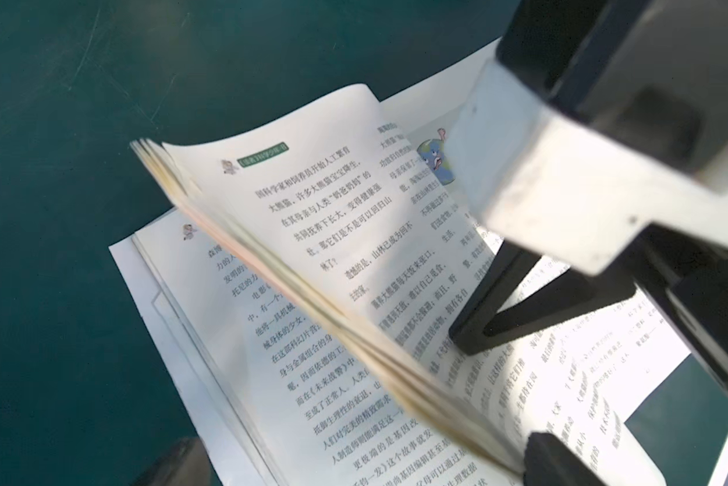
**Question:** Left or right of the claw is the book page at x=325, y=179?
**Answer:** For the book page at x=325, y=179, it's left.

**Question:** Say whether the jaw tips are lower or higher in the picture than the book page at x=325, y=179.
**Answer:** In the picture, the jaw tips appear lower than the book page at x=325, y=179.

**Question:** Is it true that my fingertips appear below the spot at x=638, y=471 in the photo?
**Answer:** No.

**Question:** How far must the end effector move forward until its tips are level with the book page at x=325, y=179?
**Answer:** Something like 16.7 centimeters.

